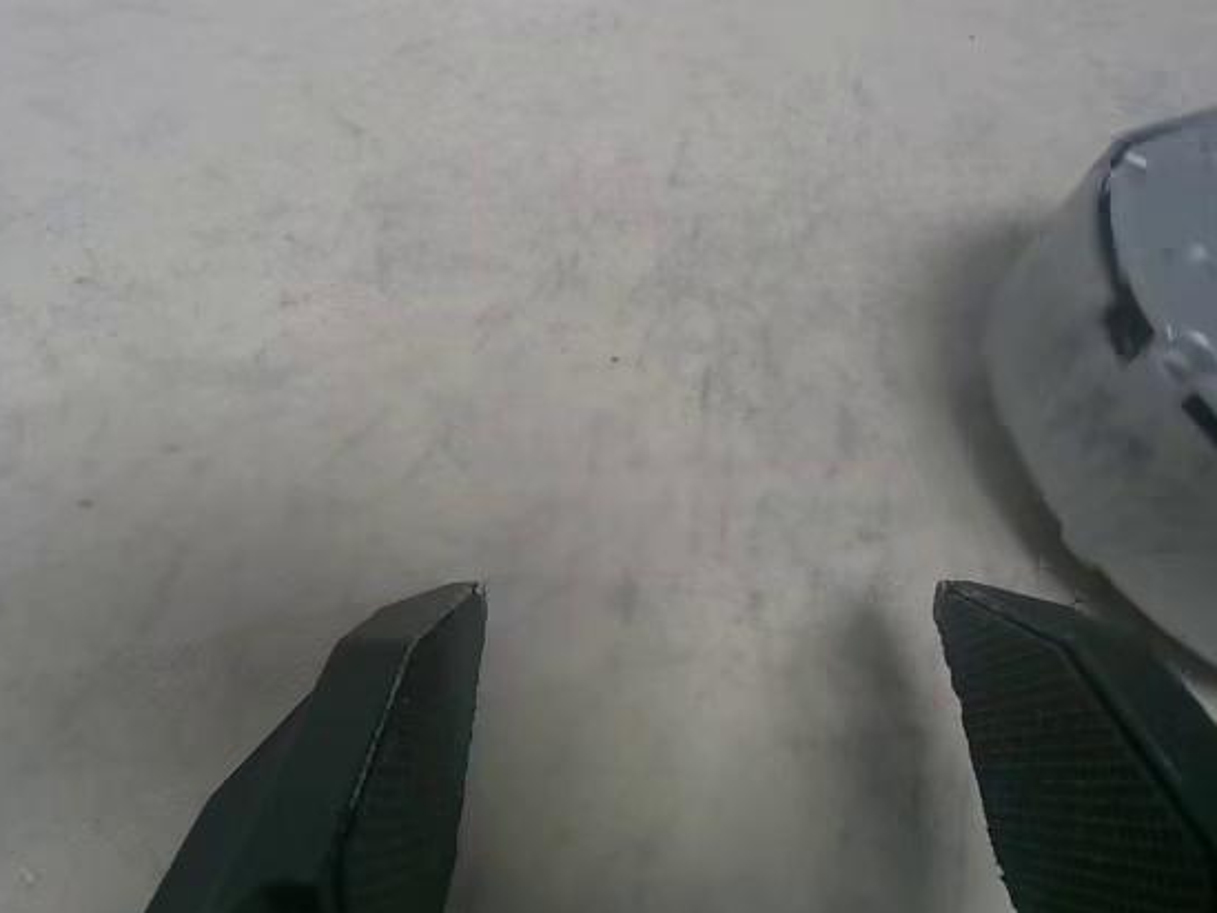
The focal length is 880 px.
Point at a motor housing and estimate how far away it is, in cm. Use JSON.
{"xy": [1113, 422], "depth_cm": 10.6}
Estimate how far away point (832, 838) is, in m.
0.10
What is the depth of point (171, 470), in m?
0.11
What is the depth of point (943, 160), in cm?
16.7
